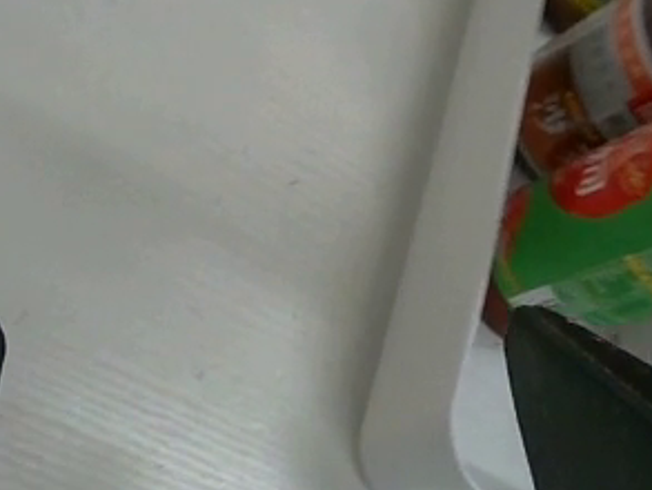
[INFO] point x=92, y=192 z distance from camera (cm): 23
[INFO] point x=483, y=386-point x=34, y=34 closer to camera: point x=34, y=34
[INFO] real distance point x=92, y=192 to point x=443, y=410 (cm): 11
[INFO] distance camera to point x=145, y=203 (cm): 24
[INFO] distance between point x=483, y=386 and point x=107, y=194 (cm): 13
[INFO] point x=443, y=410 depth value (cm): 22
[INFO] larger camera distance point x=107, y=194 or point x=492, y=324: point x=492, y=324
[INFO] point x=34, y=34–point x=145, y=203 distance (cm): 6
